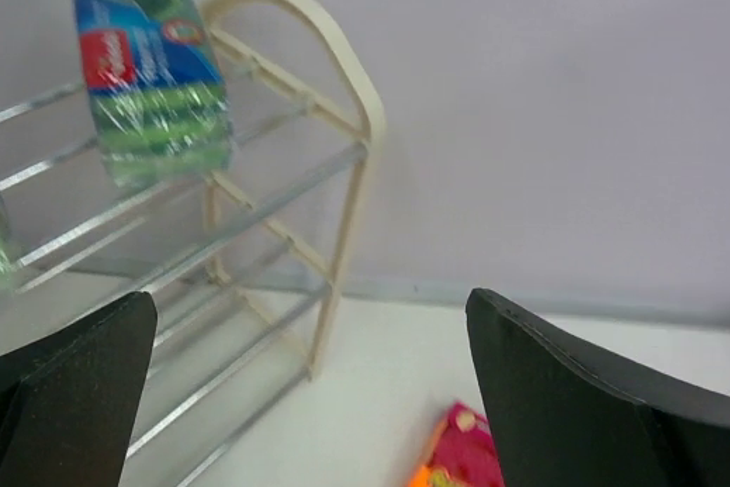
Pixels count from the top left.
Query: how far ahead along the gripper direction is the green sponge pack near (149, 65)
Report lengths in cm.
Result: Approximately 17 centimeters
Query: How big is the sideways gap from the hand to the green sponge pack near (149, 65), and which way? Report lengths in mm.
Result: 85 millimeters to the left
